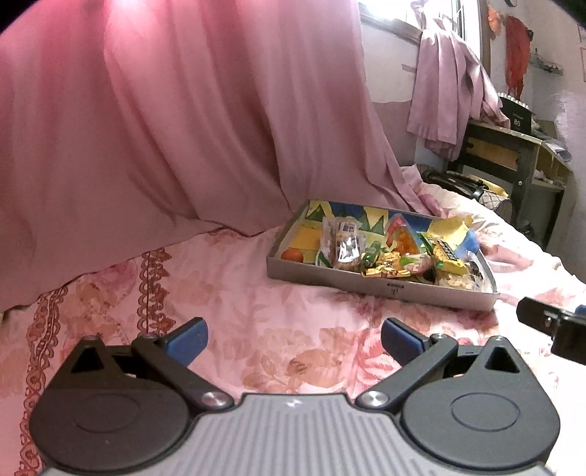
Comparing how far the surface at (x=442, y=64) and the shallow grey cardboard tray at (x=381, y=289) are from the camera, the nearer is the shallow grey cardboard tray at (x=381, y=289).
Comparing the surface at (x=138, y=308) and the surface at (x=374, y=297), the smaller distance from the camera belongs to the surface at (x=138, y=308).
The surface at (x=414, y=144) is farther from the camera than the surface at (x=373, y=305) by 470 mm.
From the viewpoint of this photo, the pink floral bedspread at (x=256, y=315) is 326 mm away.
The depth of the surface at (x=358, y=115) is 553 mm.
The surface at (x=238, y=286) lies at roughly 367 mm from the camera.
